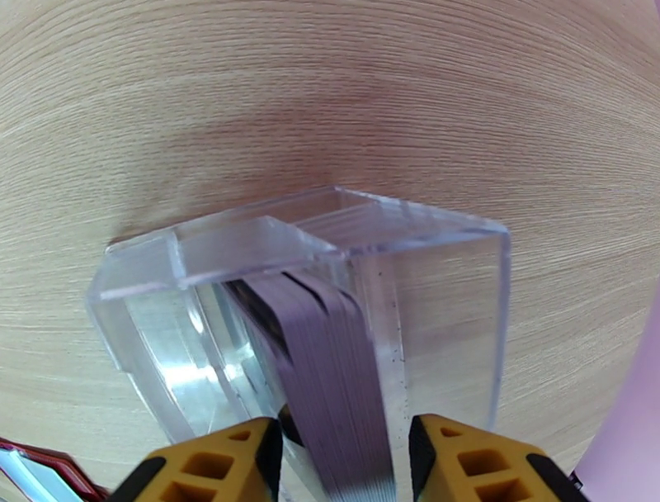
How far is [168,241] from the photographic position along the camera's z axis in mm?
110

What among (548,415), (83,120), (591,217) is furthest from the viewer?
(548,415)

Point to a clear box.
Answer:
(445, 314)

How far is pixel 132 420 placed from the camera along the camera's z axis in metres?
0.135

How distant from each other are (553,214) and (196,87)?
0.155m

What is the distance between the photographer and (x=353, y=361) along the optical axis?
71 millimetres

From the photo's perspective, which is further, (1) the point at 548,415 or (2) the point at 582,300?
(1) the point at 548,415

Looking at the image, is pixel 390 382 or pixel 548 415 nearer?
pixel 390 382

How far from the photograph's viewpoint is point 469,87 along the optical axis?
0.113 metres

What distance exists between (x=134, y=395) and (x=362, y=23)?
18.2 centimetres

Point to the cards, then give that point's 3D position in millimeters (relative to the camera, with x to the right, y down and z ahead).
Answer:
[330, 363], at (-3, 22, 70)

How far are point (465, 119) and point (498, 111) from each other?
16 mm

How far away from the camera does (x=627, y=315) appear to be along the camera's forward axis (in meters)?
0.180

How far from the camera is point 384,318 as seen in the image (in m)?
0.137

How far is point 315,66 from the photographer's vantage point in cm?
10.2

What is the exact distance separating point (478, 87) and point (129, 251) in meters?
0.143

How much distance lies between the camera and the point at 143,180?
103 millimetres

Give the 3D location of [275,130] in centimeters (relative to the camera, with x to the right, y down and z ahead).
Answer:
(-2.3, -4.2, 10.7)

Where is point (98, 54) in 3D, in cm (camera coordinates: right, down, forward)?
(-9.0, -7.5, 8.2)
